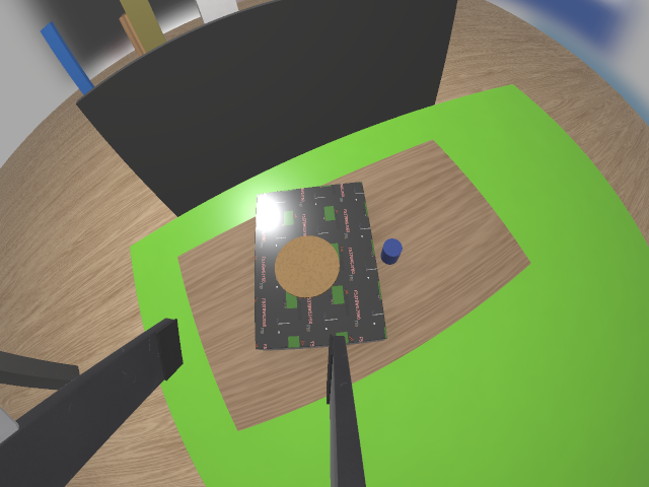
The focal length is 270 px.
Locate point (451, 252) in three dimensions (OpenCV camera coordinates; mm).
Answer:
(199, 13, 398)

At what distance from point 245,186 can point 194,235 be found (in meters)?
0.13

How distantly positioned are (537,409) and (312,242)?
44.4 centimetres

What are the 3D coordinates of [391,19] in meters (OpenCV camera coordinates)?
(0.191, -0.635, 0.580)

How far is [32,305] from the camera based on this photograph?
3.625ft

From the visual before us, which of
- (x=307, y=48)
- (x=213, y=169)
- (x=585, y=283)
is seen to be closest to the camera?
(x=585, y=283)

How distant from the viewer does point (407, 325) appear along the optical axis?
0.36 metres

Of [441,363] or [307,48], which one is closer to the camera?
[441,363]

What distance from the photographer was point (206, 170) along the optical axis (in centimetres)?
76.8

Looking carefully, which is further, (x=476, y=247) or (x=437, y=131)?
(x=437, y=131)

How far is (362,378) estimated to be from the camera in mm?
337

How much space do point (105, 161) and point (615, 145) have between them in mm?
4157

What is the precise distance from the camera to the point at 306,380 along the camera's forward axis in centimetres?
34.0

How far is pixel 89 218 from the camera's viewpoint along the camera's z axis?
4.362ft

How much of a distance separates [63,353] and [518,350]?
1.97m

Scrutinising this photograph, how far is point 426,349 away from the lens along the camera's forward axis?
1.131 ft

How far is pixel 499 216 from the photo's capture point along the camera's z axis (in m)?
0.42
